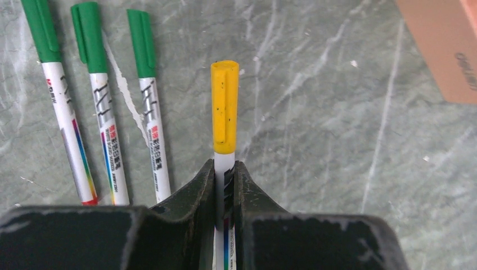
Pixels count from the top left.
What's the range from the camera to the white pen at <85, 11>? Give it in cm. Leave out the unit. 14.1
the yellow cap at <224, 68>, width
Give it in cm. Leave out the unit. 1.1
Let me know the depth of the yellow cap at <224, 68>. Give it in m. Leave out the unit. 0.099
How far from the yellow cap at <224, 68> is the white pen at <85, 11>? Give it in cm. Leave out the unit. 10.5
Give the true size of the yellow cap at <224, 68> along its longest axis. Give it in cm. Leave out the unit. 4.1
